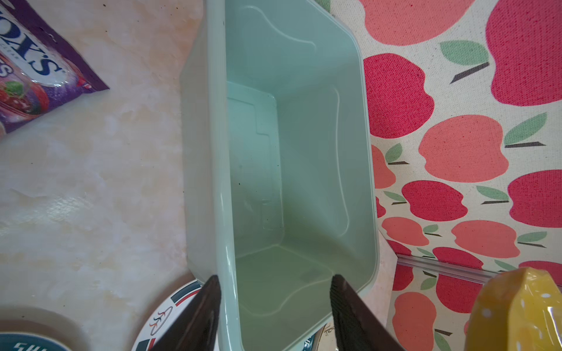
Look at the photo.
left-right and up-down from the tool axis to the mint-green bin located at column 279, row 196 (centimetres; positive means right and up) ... (1, -15)
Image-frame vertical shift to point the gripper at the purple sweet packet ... up
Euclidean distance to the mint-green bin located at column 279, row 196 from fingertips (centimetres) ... 34
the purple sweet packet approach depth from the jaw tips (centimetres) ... 17
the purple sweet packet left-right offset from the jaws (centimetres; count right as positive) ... -24
